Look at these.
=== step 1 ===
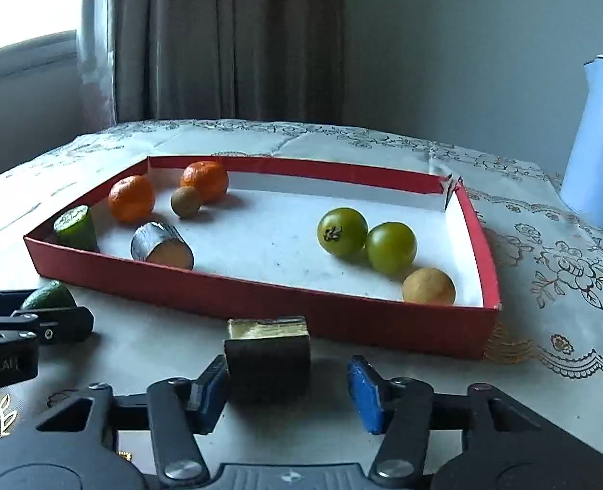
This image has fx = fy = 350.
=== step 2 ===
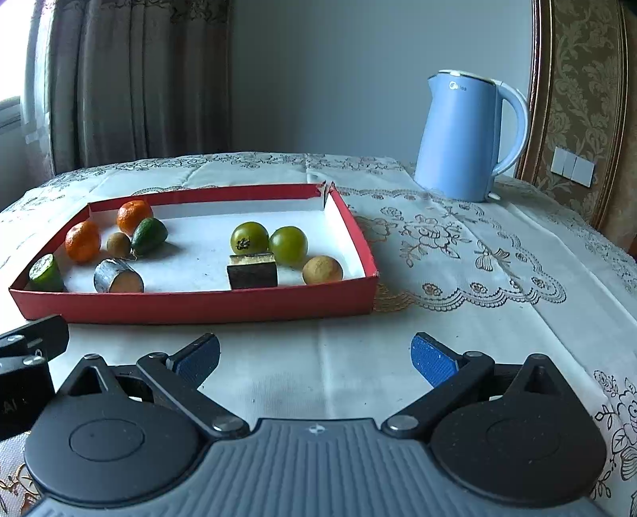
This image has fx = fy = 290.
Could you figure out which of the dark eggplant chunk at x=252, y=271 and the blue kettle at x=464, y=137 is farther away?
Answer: blue kettle
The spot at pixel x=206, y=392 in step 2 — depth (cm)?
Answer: 15.4
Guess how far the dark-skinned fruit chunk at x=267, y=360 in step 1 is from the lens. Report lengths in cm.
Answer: 12.5
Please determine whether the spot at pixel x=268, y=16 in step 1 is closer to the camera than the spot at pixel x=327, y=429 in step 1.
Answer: No.
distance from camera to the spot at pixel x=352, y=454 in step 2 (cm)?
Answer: 4.8
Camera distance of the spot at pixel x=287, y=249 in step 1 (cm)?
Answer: 26.2
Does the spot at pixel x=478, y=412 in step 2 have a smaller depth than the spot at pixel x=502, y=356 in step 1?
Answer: Yes.
